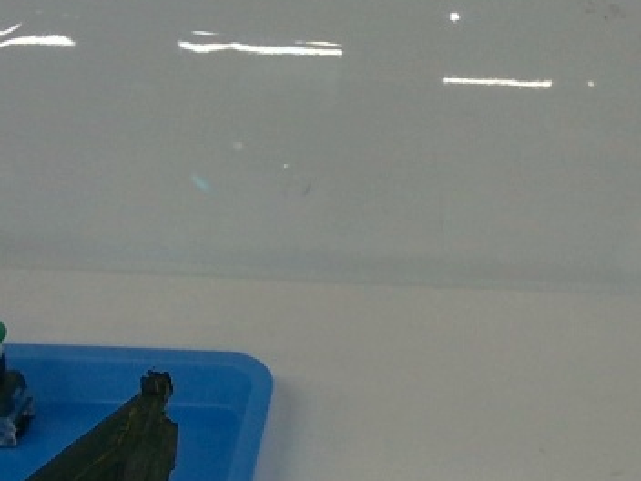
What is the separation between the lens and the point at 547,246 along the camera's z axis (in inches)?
24.75

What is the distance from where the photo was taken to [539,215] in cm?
62.3

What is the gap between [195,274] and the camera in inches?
26.55

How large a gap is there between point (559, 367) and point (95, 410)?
32.5 cm

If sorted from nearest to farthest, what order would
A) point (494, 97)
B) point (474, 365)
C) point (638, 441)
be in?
point (638, 441), point (474, 365), point (494, 97)

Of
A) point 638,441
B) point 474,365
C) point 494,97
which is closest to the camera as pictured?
point 638,441

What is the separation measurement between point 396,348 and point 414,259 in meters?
0.118

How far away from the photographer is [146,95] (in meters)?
0.644

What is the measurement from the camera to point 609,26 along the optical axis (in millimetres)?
581

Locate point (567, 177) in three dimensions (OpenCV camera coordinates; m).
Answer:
(0.213, -0.054, 0.612)

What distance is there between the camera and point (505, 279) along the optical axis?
0.640 m

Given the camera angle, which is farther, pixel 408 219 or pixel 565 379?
pixel 408 219

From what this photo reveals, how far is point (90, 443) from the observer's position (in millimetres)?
88

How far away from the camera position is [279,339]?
56.4 cm

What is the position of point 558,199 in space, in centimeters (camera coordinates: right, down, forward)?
(20.7, -3.5, 61.8)

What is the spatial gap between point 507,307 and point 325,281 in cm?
16.4

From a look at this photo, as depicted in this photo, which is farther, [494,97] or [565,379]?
[494,97]

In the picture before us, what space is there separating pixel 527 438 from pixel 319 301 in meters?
0.212

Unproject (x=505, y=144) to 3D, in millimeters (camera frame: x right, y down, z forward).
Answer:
(158, -81, 613)

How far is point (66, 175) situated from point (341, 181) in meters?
0.241

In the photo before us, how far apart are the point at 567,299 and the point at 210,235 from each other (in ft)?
1.038

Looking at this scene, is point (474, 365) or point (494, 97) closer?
point (474, 365)

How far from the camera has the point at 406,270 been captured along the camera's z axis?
0.650m
